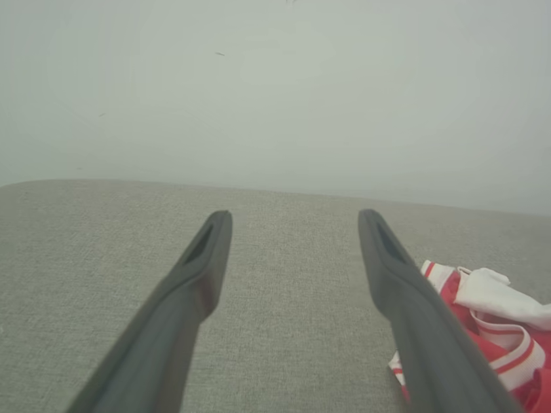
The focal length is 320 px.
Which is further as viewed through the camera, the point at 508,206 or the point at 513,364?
the point at 508,206

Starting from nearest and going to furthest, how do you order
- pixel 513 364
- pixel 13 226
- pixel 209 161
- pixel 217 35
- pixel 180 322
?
pixel 180 322 < pixel 513 364 < pixel 13 226 < pixel 217 35 < pixel 209 161

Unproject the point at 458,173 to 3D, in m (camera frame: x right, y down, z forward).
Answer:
(0.364, -0.065, 0.602)

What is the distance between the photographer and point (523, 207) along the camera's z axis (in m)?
0.627

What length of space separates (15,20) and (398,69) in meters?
0.635

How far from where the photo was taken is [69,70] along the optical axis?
1.829 feet

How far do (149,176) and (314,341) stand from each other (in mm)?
516

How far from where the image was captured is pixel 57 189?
437mm

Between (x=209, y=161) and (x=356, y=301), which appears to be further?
(x=209, y=161)

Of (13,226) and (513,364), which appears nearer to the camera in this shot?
(513,364)

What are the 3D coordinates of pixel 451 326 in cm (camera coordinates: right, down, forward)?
(3.6, 2.5, 6.3)

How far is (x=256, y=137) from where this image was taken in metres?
0.592

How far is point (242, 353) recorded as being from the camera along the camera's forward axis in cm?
22.8

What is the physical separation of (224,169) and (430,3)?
0.453 meters

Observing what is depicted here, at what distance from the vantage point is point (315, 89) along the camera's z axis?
1.785 feet

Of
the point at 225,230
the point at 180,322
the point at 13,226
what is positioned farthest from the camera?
the point at 13,226

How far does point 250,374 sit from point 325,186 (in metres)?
0.459

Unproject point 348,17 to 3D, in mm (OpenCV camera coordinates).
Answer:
(116, -303, 488)

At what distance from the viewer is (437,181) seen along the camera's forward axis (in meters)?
0.613

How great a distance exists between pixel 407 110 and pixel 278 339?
0.475m

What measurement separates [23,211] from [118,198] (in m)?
0.098

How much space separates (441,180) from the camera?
24.07 inches

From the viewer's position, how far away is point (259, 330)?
245 millimetres
